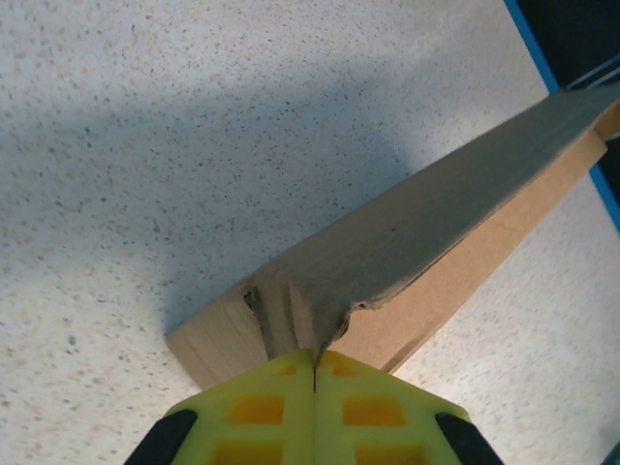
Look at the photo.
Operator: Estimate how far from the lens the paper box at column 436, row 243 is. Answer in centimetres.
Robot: 12.4 cm.
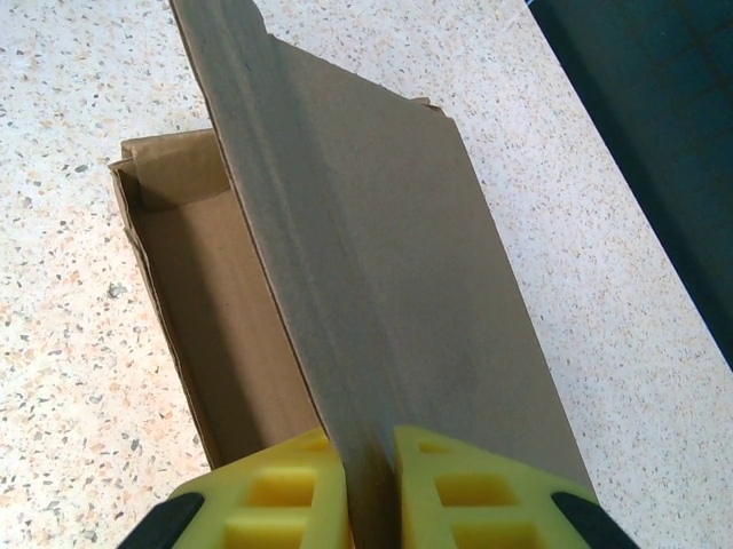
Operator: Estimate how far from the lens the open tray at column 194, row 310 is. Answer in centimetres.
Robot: 21.5 cm.
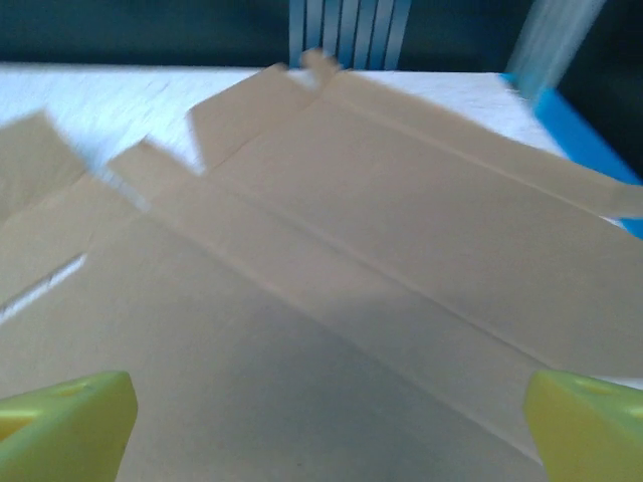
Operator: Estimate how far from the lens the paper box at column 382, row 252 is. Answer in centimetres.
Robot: 26.7 cm.
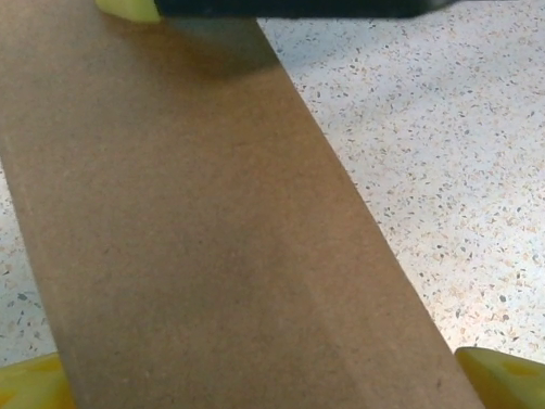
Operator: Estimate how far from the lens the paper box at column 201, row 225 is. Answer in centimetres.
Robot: 7.2 cm.
